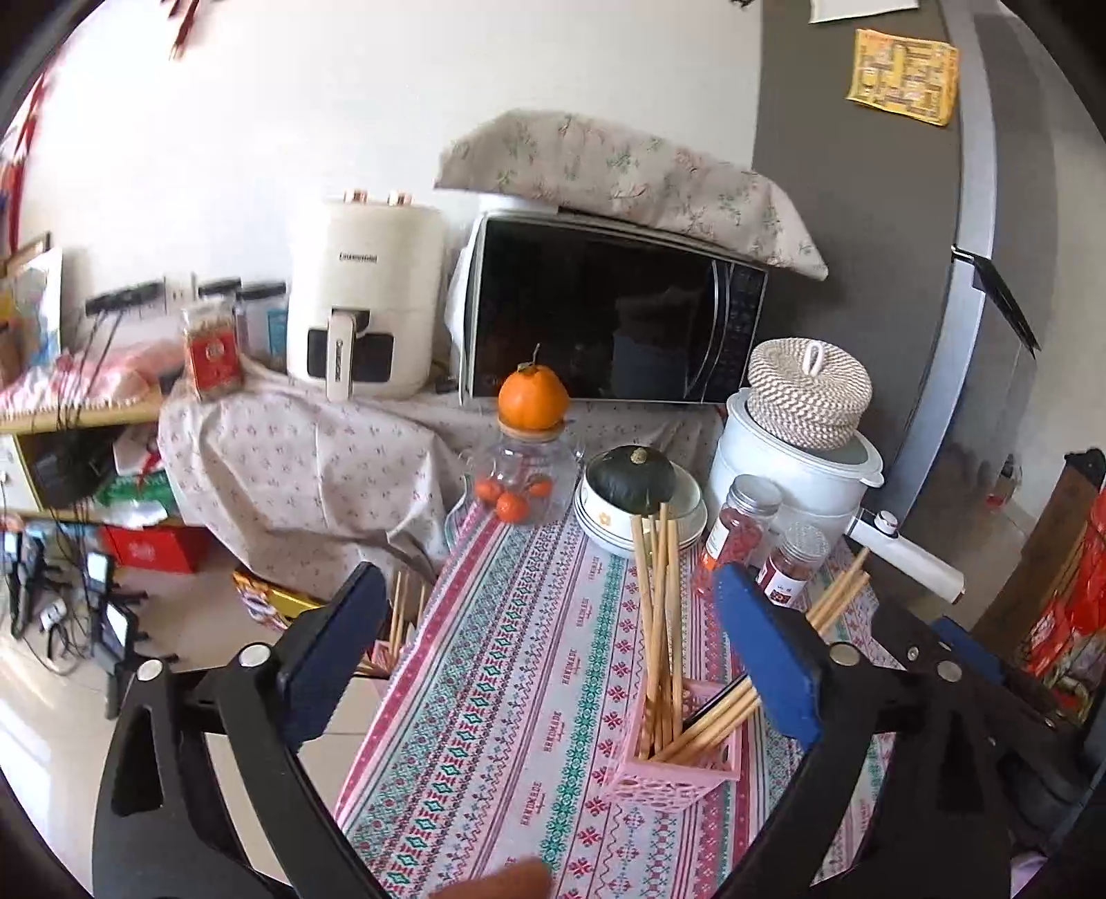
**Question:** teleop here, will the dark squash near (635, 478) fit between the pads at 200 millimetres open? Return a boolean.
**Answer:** true

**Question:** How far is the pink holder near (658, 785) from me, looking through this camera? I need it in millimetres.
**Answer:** ~215 millimetres

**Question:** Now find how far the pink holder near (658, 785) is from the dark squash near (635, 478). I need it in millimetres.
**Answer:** ~336 millimetres

